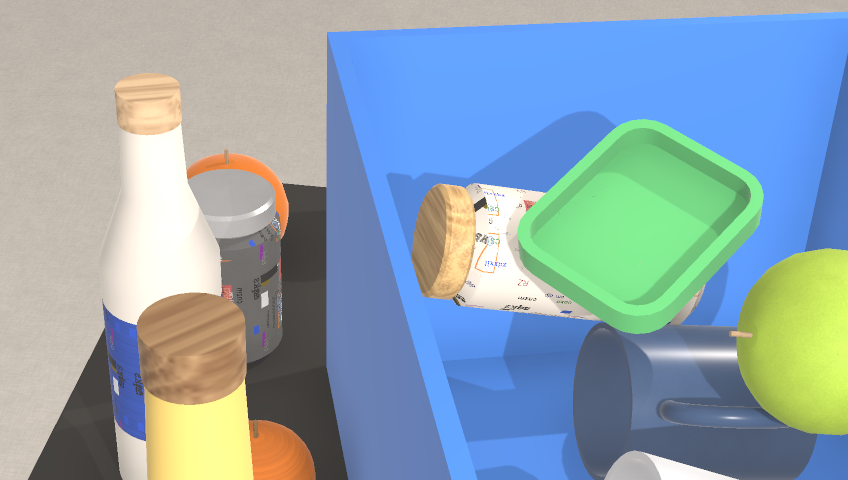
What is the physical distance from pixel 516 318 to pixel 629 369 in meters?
0.181

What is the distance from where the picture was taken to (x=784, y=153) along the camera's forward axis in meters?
0.842

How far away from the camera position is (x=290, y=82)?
321.2 cm

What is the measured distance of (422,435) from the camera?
529 mm

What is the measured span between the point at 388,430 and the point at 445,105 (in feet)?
0.747

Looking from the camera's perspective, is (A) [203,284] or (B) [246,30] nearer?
(A) [203,284]

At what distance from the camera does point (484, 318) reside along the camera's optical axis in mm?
869

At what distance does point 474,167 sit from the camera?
2.658ft

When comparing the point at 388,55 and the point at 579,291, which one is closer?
the point at 579,291

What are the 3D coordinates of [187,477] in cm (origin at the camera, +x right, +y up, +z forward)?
(-6.8, -6.8, 41.7)

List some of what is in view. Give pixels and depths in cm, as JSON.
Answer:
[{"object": "tray", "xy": [640, 225], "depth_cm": 69.9}]

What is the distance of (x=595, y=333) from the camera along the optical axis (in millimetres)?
748

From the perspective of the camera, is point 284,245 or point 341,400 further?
point 284,245

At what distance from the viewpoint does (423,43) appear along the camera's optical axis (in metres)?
0.763

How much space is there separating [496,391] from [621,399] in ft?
0.344

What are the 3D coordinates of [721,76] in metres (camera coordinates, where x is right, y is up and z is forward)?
(0.165, 0.091, 0.806)

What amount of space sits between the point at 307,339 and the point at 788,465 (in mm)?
312

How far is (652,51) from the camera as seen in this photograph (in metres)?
0.790
